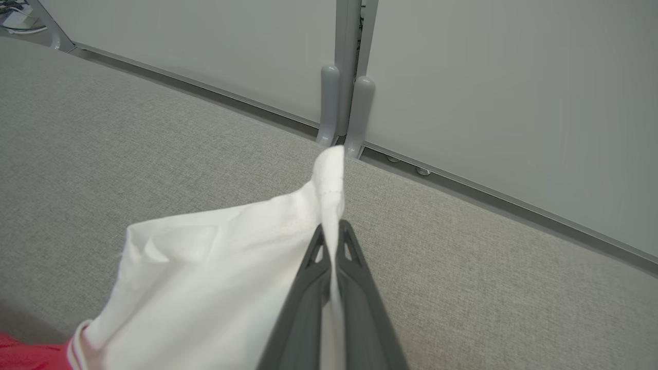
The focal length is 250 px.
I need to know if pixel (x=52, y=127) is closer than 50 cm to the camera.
Yep
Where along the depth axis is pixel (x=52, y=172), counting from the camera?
20.8 cm
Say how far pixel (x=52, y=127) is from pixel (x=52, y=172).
7.5 cm
